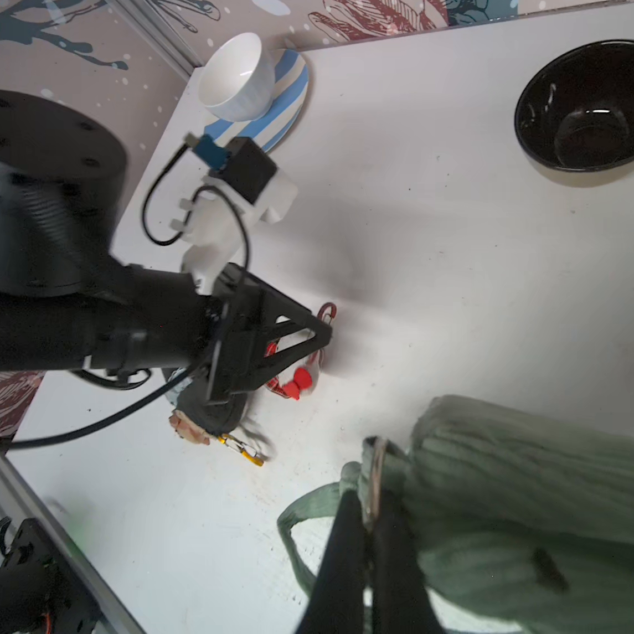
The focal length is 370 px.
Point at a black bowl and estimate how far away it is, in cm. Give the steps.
Position in the image: (602, 104)
Opposite edges: (581, 46), (620, 164)
Apparent span = √((620 − 581)² + (164 − 46)²) = 124 px
Real span ≈ 9.7 cm
Depth = focal length × real span ÷ apparent span = 370 × 9.7 ÷ 124 = 28.9 cm
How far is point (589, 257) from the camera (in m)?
0.307
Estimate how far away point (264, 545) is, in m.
0.353
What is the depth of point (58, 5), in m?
0.585
